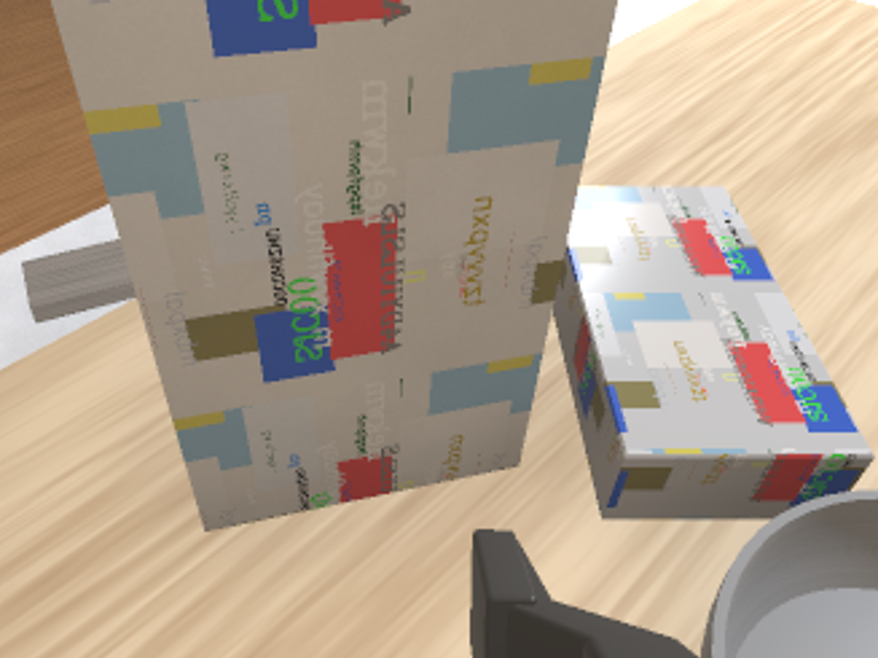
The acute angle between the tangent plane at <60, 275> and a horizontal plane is 0 deg.
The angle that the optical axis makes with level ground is 44 deg.
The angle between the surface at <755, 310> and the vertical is 90 deg.
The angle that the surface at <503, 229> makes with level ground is 90 deg.
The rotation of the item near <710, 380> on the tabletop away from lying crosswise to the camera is 87 deg.
